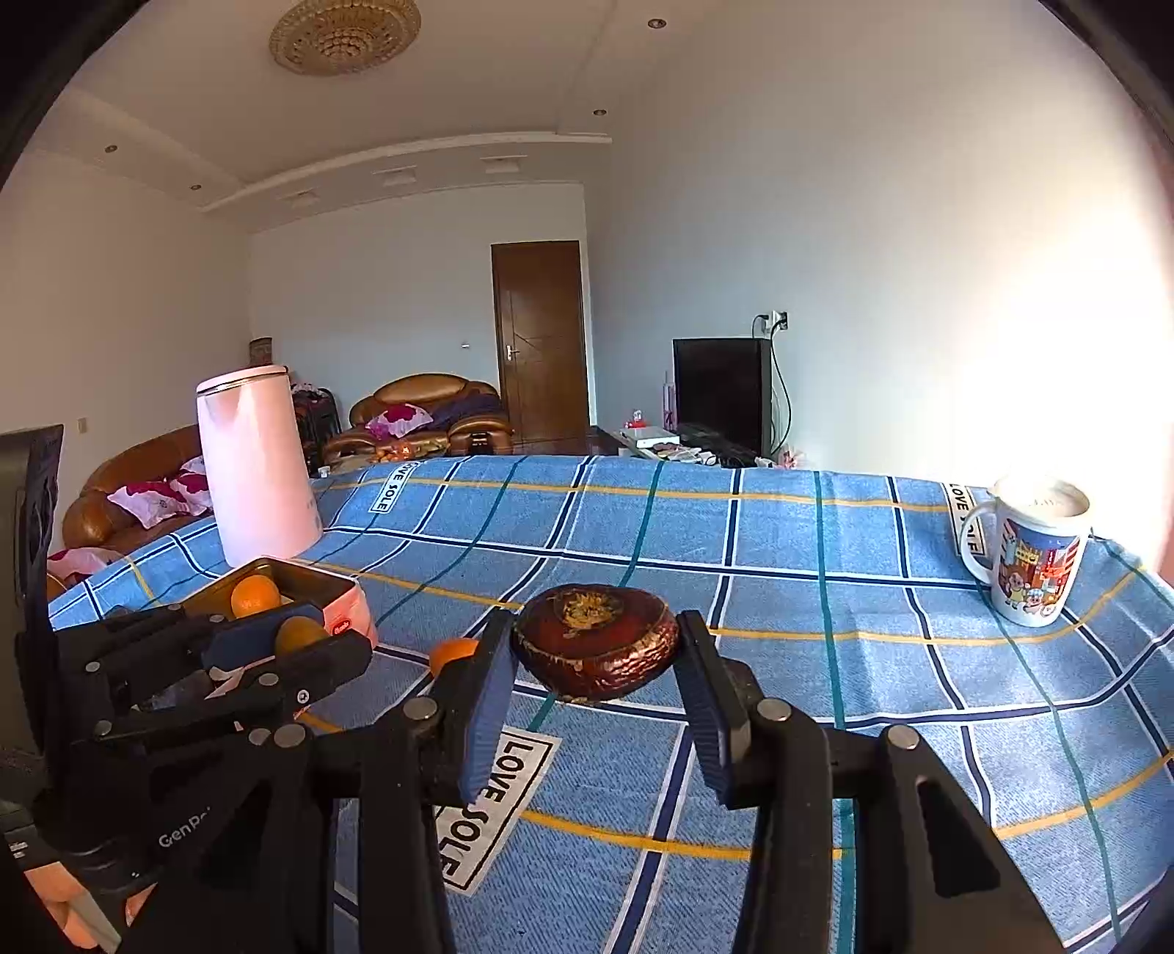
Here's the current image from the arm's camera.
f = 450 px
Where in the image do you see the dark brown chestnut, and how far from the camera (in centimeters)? x=596, y=649, 10.2 cm
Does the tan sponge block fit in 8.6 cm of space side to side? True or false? I can't spot any tan sponge block.
